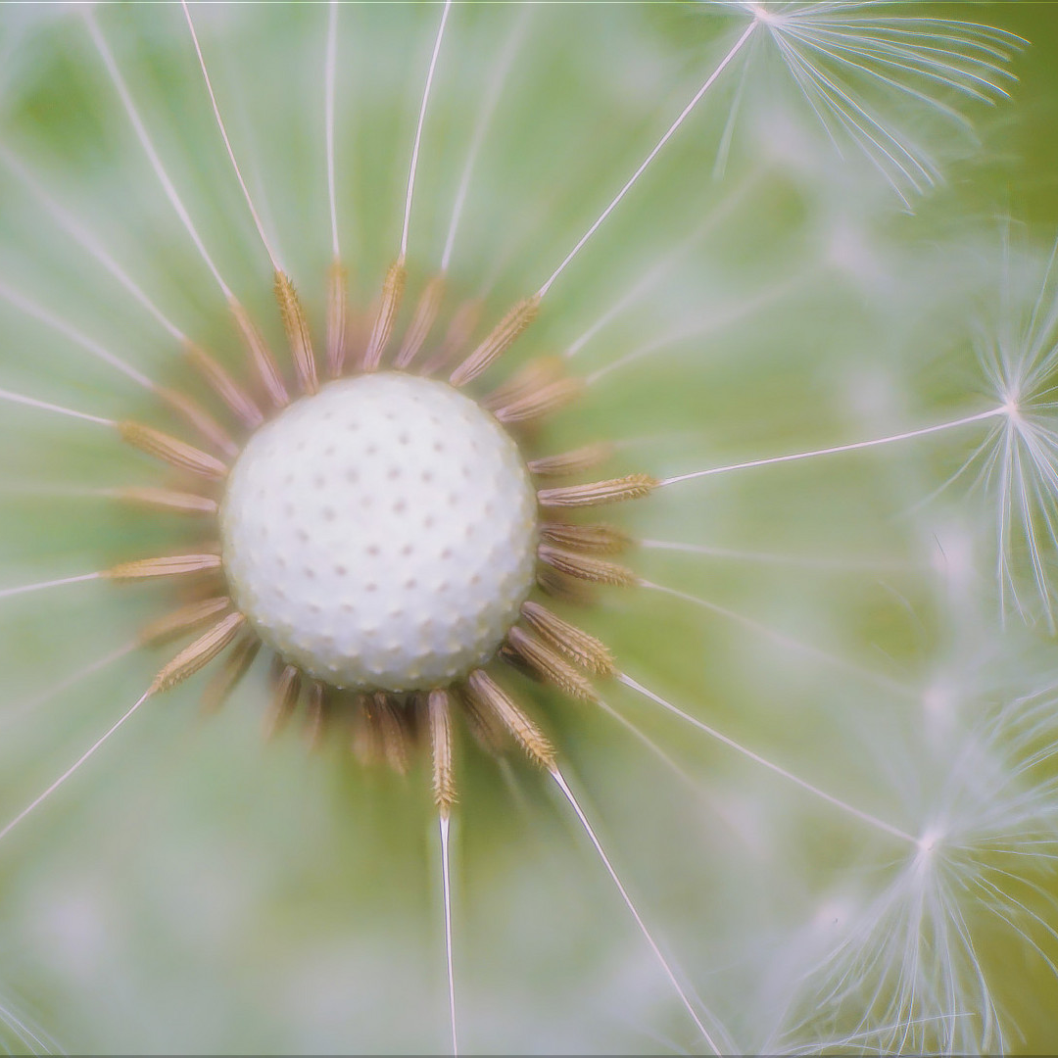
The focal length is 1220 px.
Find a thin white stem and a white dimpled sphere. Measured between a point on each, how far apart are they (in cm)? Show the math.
Thin white stem: at (846, 447), depth ~ 3.5 cm
White dimpled sphere: at (381, 535), depth ~ 3.1 cm
Difference in the image plane ~ 1.4 cm
Depth difference = 3.5 - 3.1 = 0.4 cm
Total distance = sqrt(difference in the image plane**2 + depth difference**2) = sqrt(1.4**2 + 0.4**2) = 1.5 cm
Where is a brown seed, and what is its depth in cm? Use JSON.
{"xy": [297, 331], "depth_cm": 3.5}
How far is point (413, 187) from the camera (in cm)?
3.6
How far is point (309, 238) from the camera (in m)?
0.04
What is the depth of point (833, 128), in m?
0.04
